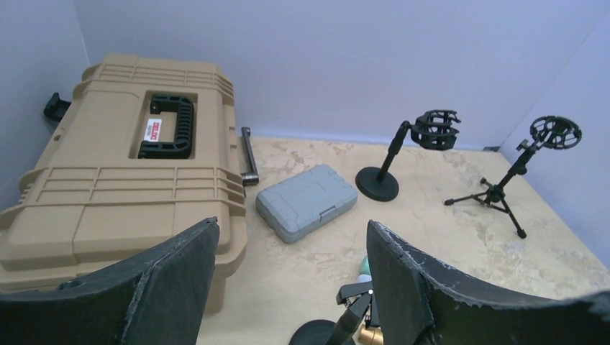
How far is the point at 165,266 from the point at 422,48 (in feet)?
2.653

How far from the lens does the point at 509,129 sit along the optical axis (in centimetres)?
100.5

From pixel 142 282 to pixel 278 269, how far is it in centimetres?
49.6

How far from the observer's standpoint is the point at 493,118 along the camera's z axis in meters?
0.956

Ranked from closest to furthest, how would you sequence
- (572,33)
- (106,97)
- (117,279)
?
(117,279) < (106,97) < (572,33)

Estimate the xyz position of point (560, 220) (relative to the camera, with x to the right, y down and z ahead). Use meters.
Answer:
(0.676, 0.122, 0.825)

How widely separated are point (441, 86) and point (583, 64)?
37.4 cm

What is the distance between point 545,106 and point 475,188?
13.78 inches

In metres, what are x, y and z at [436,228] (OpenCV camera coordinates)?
(0.289, 0.123, 0.705)

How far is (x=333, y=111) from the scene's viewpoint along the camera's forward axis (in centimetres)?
83.6

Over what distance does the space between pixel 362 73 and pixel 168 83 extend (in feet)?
1.511

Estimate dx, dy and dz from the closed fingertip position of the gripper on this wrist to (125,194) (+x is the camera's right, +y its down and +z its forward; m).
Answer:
(-0.196, -0.003, 0.190)

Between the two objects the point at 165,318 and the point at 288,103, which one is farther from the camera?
the point at 288,103

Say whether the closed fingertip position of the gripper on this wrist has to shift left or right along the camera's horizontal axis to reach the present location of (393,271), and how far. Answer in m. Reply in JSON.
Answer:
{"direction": "right", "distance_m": 0.036}

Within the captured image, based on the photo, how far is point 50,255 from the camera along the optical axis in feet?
0.932

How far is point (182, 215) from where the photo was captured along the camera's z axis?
13.21 inches

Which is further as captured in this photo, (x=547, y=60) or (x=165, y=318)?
(x=547, y=60)

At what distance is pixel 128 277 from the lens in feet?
0.251

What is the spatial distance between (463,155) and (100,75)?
947mm

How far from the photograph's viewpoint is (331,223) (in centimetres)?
65.5

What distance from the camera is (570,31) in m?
0.787

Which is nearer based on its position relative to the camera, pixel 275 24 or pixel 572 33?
pixel 275 24

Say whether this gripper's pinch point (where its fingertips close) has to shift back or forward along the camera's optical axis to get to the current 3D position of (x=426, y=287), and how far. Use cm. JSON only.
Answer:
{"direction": "back", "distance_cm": 7.1}

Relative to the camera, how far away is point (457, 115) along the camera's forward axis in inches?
36.36

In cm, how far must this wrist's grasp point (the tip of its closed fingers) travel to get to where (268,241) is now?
45.8

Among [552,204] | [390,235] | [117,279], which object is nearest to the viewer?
[117,279]

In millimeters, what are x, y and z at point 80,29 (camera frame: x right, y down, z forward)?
(-454, -289, 604)
